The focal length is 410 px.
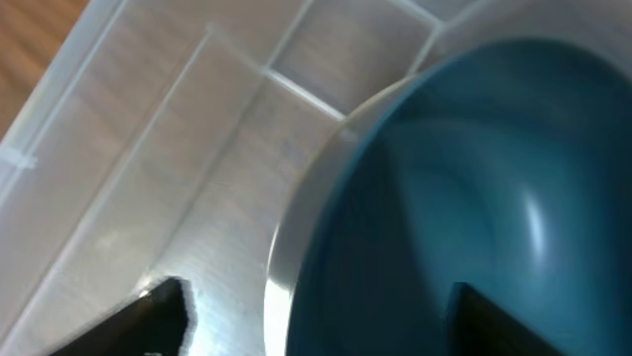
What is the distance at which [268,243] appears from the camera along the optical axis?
0.227m

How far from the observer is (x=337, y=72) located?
22.3cm

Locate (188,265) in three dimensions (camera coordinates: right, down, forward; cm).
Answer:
(-7.1, 4.8, 22.7)

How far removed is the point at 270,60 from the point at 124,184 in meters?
0.106

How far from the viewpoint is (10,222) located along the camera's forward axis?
8.80 inches

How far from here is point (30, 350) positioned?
8.97 inches

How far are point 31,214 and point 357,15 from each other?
21.2 centimetres

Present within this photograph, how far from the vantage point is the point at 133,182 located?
0.224 m

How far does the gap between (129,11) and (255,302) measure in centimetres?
17.5

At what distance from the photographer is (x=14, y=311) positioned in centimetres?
22.6

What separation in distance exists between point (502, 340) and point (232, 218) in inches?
6.93

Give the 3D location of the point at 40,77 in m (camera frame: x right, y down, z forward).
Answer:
(-0.152, -0.056, 0.219)

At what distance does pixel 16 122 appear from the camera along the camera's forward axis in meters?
0.220

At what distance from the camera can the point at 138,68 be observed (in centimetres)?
22.0

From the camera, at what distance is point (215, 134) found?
0.733ft

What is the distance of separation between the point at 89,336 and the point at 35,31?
0.219 meters

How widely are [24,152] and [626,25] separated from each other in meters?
0.346

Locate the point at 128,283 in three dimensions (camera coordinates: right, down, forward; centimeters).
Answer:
(-10.5, 5.9, 22.7)
